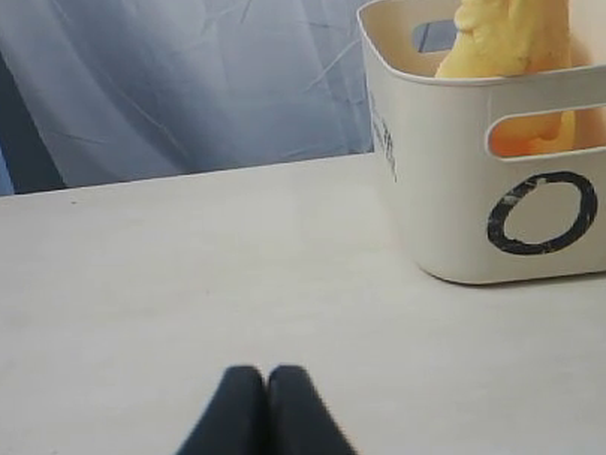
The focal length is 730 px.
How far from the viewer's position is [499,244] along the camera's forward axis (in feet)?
1.577

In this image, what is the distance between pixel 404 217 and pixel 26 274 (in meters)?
0.293

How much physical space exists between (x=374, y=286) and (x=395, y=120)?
11.3cm

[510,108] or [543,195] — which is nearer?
[510,108]

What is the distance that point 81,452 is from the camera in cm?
38.8

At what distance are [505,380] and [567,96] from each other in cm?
16.4

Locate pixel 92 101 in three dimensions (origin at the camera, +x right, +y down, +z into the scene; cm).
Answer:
(-26.5, -15.9, 91.1)

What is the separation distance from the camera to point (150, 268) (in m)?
0.554

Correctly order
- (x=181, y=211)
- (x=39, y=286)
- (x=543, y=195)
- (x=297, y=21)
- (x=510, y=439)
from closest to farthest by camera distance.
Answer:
(x=510, y=439) < (x=543, y=195) < (x=39, y=286) < (x=181, y=211) < (x=297, y=21)

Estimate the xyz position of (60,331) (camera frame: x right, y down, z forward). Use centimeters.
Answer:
(-16.4, 7.0, 49.0)

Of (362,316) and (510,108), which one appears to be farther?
(362,316)

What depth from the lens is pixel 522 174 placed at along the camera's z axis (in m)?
0.454

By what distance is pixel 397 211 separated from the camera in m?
0.531

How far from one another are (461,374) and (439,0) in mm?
359

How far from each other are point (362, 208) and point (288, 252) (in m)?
0.088

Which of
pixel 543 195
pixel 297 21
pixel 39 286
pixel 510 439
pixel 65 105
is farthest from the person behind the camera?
pixel 65 105

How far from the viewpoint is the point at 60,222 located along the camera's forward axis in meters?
0.643

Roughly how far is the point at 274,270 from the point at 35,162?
0.579 meters

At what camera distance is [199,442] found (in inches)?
3.54

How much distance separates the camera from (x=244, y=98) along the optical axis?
2.868ft

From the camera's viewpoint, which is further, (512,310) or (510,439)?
(512,310)

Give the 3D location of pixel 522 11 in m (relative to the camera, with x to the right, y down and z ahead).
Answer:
(0.118, -0.116, 0.406)

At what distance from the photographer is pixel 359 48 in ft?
2.742
